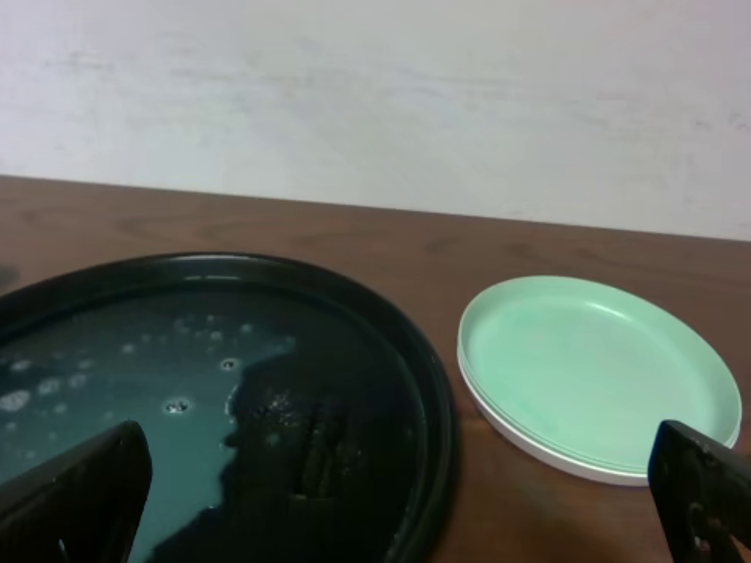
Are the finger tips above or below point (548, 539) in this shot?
above

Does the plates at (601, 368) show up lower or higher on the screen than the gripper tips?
higher

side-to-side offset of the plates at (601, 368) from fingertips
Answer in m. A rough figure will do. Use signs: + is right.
0.15

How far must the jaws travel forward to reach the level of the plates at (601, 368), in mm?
243

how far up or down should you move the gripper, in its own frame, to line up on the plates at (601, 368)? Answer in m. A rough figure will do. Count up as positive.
-0.14

